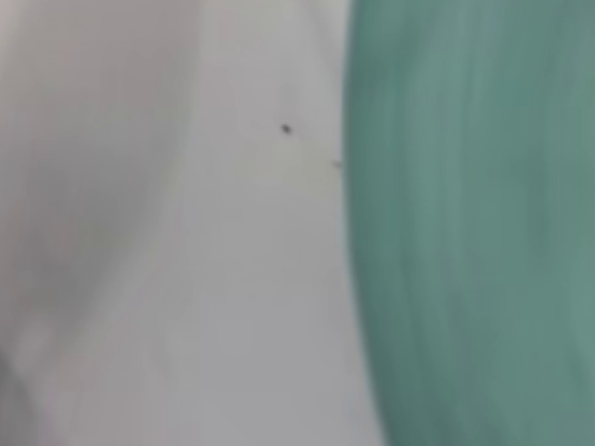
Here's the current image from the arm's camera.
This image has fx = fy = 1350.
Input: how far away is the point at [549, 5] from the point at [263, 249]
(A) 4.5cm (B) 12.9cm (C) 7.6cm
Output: (B) 12.9cm
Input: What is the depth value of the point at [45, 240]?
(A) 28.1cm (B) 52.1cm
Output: (B) 52.1cm
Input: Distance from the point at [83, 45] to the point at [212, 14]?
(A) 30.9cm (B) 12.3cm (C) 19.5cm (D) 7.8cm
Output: (D) 7.8cm
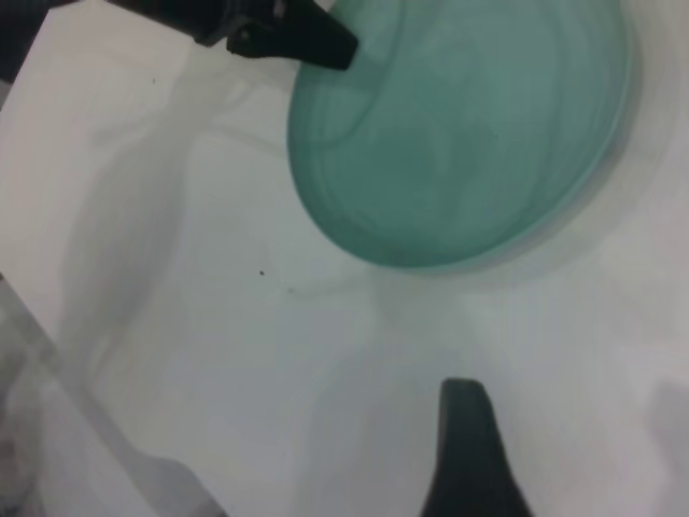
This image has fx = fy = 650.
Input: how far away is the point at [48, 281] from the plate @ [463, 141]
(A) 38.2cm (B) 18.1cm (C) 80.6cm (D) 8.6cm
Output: (A) 38.2cm
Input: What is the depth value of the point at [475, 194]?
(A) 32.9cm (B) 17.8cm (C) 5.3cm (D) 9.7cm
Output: (A) 32.9cm
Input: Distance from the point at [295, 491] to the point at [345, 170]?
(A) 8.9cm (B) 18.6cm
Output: (B) 18.6cm
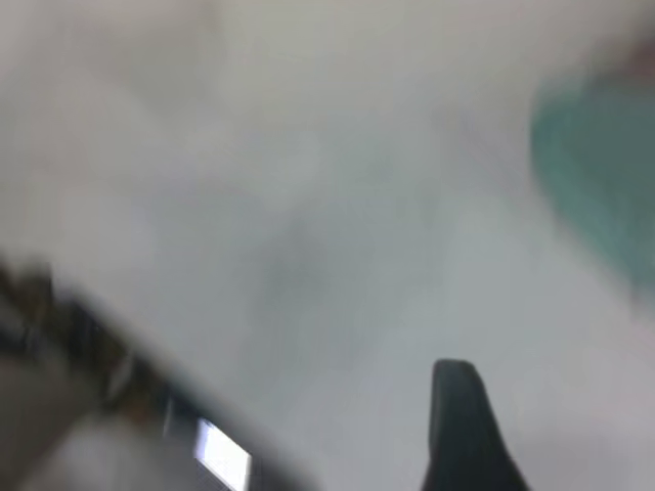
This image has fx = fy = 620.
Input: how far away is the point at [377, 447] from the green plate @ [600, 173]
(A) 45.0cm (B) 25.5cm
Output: (B) 25.5cm
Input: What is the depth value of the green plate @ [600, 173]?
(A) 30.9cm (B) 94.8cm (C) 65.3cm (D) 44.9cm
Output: (D) 44.9cm
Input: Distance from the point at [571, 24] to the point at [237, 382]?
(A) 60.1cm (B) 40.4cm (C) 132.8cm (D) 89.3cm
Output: (B) 40.4cm
